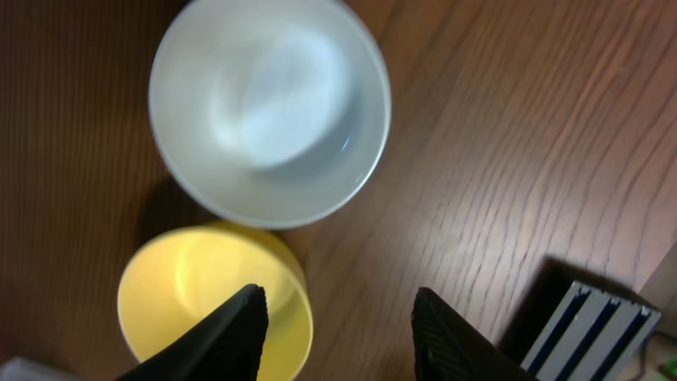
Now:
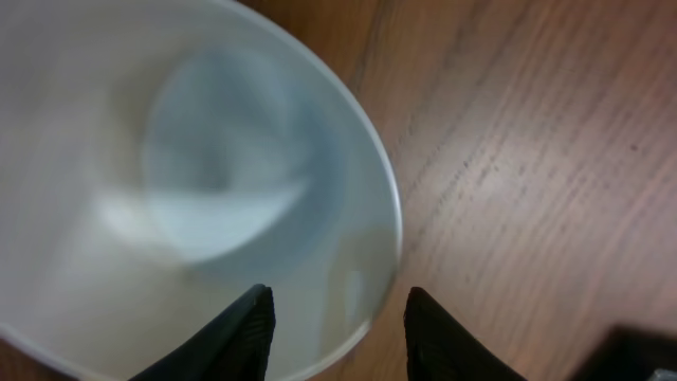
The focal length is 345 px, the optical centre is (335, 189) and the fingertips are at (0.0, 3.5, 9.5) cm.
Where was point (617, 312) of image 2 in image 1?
[547, 244]
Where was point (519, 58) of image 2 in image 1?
[471, 46]
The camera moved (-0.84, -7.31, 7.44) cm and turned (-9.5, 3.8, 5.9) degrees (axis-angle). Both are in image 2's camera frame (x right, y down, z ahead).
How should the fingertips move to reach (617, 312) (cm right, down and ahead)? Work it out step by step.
In image 1: (547, 244)
Lens distortion: small
Without the rotation = (547, 244) rotated by (9.5, -3.8, -5.9) degrees = (517, 166)
Disparity in y = 166 − 312 = -146 px
Pixels from centre = 166 − 189 = -23 px
Depth = (focal length × move down − pixels from centre × move ahead) / disparity = (345 × (-7.31) − (-23) × 7.44) / (-146) = (-2521.95 − (-171.12)) / (-146) = -2350.83 / (-146) = 16.1 cm
Right of the camera ≈ 13.4 cm
Down from the camera ≈ 5.9 cm
Offset = (right, down, depth) − fingertips = (13.4, 5.9, 16.1) − (0.0, 3.5, 9.5) = (13.4, 2.4, 6.6) cm
Would closing now pinch that exact spot? no
